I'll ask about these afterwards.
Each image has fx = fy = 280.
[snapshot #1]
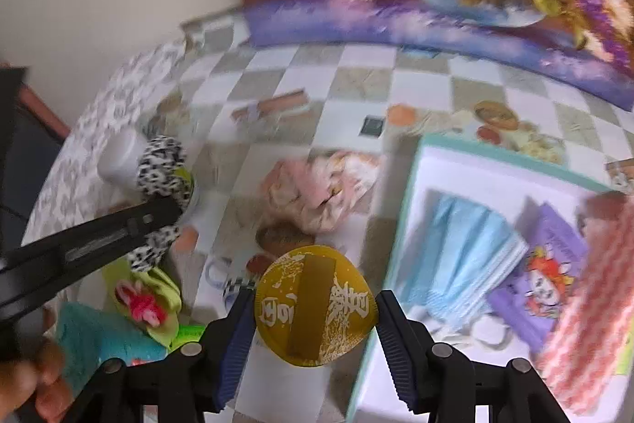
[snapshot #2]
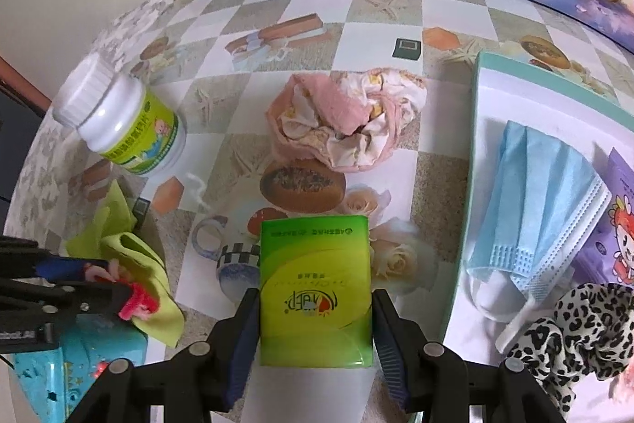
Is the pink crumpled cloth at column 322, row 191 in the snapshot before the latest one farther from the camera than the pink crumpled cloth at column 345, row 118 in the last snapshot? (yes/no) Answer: yes
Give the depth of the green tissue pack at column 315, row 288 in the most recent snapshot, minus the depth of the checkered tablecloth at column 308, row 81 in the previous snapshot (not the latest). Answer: -19.2 cm
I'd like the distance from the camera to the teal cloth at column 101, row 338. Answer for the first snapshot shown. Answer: ~14.5 cm
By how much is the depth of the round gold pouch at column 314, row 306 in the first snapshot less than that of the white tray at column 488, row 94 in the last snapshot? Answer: 3.8 cm
